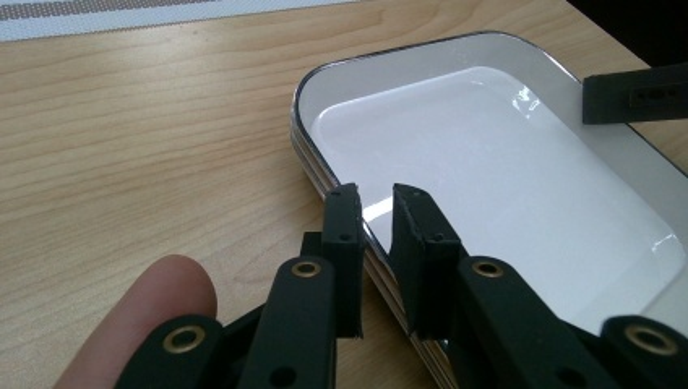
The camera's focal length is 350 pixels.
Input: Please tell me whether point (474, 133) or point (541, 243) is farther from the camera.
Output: Point (474, 133).
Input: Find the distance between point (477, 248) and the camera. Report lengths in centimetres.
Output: 14.5 cm.
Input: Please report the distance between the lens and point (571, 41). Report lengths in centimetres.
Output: 27.8 cm.
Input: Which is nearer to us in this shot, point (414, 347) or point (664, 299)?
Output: Point (414, 347).
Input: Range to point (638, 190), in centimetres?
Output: 17.6 cm.
